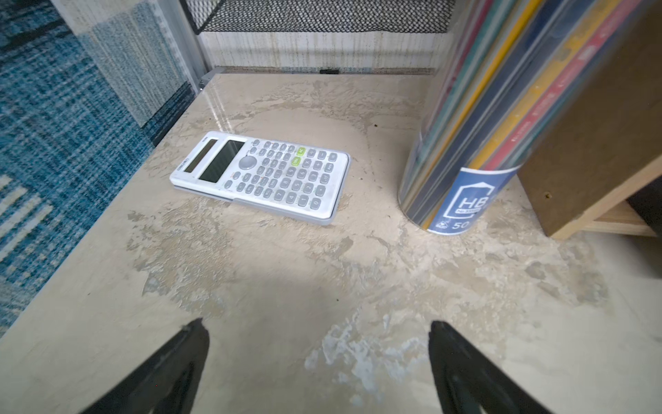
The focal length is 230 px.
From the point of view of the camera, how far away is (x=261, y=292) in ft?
0.573

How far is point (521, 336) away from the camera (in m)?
0.147

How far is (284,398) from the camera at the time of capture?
137mm

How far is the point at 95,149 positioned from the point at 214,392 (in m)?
0.300

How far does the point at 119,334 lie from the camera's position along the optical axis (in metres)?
0.164

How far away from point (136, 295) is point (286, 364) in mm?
130

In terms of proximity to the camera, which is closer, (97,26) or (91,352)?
(91,352)

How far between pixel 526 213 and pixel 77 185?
0.457m

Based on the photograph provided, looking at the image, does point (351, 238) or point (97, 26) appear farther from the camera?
point (97, 26)

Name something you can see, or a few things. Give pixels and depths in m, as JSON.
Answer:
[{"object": "blue-capped pencil tube", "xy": [462, 143], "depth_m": 0.133}, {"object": "grey calculator", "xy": [261, 176], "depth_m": 0.226}]

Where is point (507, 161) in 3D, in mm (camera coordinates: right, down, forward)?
(107, -21, 132)

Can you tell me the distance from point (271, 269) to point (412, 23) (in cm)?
34.9

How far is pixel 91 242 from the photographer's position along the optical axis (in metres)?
0.212

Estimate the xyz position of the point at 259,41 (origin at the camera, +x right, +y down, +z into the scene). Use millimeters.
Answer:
(-101, -249, 384)

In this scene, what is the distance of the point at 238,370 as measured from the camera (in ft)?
0.483

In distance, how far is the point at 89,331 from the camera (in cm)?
16.7

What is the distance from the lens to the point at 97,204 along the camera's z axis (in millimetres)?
282

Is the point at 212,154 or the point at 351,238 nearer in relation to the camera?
the point at 351,238
